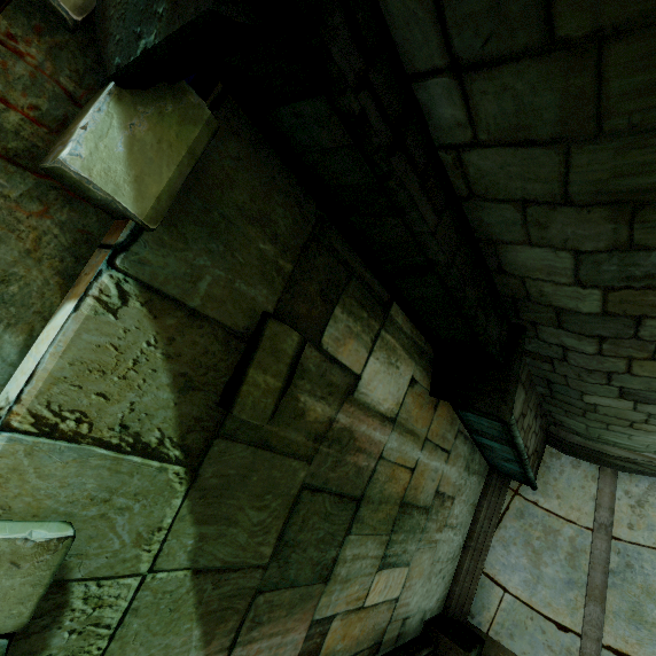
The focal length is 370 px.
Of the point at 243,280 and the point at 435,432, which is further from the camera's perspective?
the point at 435,432

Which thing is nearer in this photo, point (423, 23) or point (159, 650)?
point (423, 23)

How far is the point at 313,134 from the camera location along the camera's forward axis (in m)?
1.74

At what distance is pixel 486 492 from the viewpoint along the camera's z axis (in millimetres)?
6324

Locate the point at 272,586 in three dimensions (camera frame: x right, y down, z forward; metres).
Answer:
(-0.40, 1.86, 2.62)

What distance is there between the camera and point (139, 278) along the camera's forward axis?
5.26 feet

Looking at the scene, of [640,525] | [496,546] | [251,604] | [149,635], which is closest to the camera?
[149,635]

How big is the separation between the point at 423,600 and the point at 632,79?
6.19 m

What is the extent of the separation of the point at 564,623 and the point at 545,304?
5530 millimetres

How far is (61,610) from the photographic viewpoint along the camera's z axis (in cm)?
161

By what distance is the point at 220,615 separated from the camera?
7.54ft

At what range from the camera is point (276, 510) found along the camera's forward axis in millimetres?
2507

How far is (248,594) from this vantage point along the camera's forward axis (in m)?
2.45

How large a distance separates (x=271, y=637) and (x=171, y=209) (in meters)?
3.04

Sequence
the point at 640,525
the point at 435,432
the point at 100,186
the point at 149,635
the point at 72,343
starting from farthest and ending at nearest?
the point at 640,525 > the point at 435,432 > the point at 149,635 > the point at 72,343 > the point at 100,186

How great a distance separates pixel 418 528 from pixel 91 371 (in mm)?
4289

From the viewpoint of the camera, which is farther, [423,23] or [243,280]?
[243,280]

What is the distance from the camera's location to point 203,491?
204cm

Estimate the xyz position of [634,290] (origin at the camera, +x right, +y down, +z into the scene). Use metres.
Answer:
(1.87, -0.22, 2.16)

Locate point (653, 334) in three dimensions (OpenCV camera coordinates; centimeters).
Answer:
(231, 5, 251)

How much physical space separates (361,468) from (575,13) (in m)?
3.09

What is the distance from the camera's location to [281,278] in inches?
85.5

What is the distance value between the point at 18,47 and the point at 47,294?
0.86m
